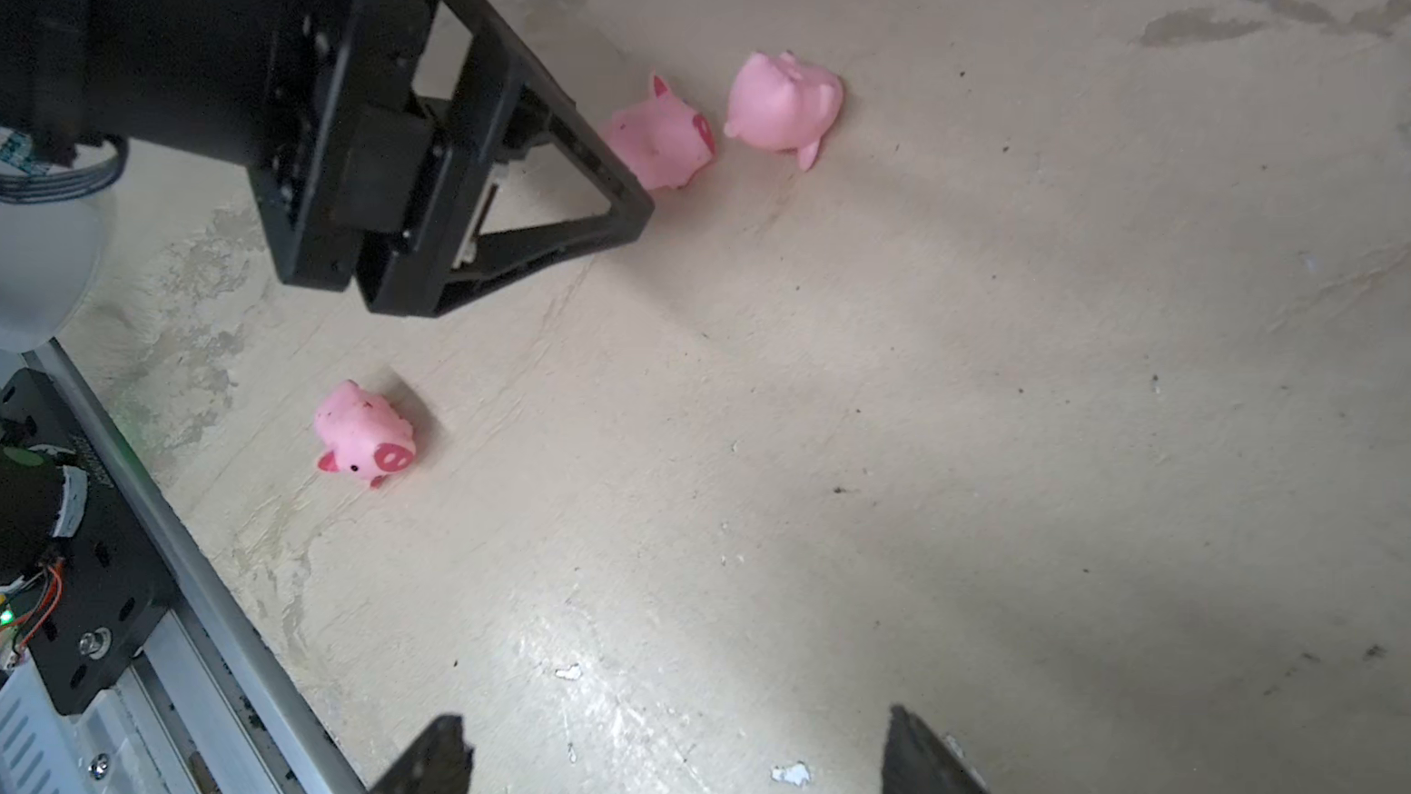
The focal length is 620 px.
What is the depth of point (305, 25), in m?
0.129
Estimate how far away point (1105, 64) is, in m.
0.212
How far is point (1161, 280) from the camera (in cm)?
18.9
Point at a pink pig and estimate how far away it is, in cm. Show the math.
Position in the image: (784, 104)
Opposite edges: (734, 83), (830, 127)
Apparent size = √((830 − 734)² + (127 − 83)²) = 106 px
Real size ≈ 3.8 cm
Distance = focal length × real size ÷ apparent size = 620 × 3.8 ÷ 106 = 22.2 cm
